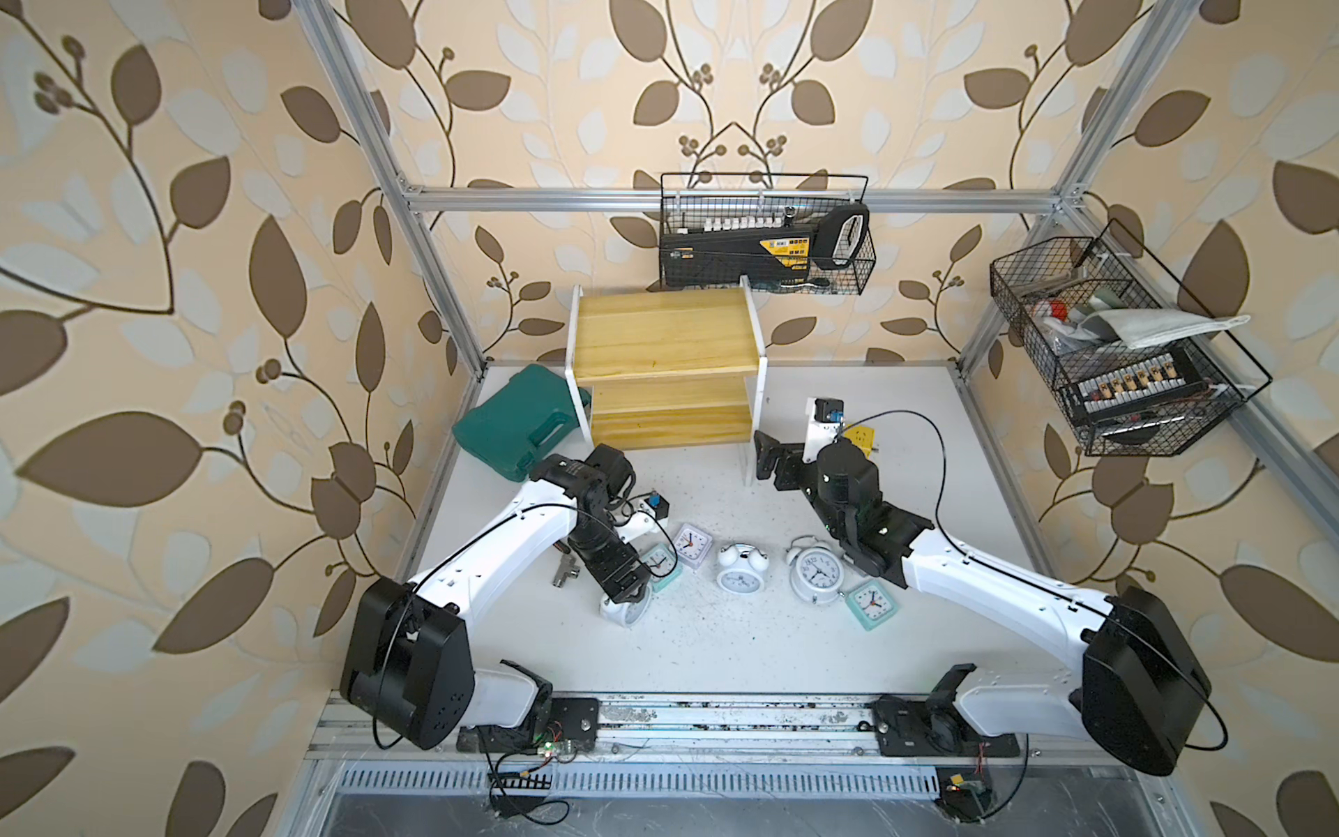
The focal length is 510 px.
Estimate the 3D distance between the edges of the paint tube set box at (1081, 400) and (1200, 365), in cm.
12.8
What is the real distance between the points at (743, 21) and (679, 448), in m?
0.658
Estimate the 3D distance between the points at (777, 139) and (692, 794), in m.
1.012
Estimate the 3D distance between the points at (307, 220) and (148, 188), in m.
0.219
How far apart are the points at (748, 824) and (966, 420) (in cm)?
87.3
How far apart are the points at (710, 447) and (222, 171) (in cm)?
74.5
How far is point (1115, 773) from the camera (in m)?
0.761
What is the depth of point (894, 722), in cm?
75.1
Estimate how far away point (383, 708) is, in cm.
42.5
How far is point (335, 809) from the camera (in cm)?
70.2
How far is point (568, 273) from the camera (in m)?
1.075
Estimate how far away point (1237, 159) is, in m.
0.648
